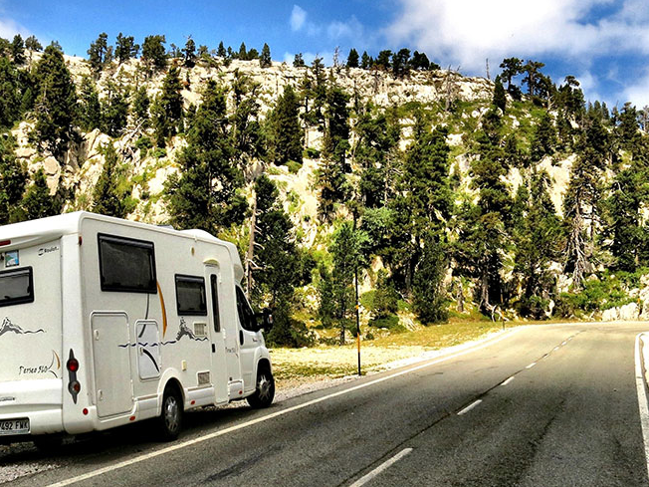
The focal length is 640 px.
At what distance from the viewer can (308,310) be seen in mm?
64272

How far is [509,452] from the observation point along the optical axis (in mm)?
9689

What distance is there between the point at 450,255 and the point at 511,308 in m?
9.77

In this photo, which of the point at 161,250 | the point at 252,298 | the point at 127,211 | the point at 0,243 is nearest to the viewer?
the point at 0,243

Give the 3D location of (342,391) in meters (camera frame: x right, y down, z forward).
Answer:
(0.46, 4.00, 17.68)

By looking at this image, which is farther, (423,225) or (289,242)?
(423,225)

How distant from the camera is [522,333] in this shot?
172ft

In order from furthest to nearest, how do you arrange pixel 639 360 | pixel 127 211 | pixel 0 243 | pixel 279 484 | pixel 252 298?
pixel 127 211 → pixel 252 298 → pixel 639 360 → pixel 0 243 → pixel 279 484

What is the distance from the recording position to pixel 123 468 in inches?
339

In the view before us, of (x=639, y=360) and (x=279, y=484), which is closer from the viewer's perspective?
(x=279, y=484)

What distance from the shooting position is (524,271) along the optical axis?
8005 centimetres

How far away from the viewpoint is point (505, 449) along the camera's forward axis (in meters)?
9.90

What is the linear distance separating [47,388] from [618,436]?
29.9 ft

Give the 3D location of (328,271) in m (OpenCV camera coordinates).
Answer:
(0.38, 3.05, 71.22)

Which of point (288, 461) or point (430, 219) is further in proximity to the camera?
point (430, 219)

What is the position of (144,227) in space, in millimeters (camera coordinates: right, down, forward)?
(-2977, -260, 10382)

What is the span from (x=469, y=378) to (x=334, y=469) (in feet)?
44.6

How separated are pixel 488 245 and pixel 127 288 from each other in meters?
71.0

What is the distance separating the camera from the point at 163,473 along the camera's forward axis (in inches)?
324

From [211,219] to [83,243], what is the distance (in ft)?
167

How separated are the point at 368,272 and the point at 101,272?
6792 cm

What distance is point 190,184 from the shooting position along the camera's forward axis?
58.7m

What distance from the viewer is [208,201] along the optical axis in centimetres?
6019
